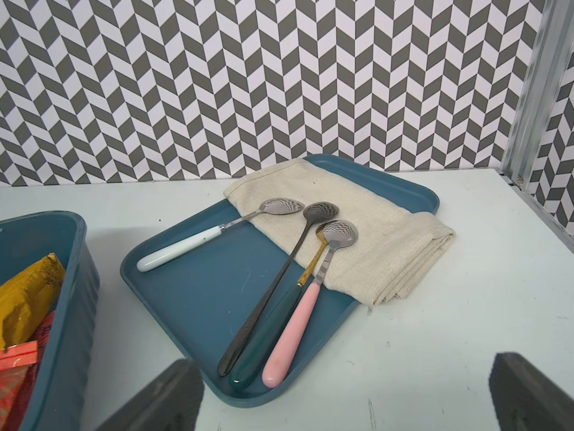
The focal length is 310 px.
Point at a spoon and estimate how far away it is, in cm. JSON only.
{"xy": [278, 206], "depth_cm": 38.7}
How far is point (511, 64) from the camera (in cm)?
43.6
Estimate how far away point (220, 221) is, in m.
0.396
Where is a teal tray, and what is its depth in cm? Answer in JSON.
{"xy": [202, 291], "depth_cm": 29.2}
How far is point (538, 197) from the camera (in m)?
0.484
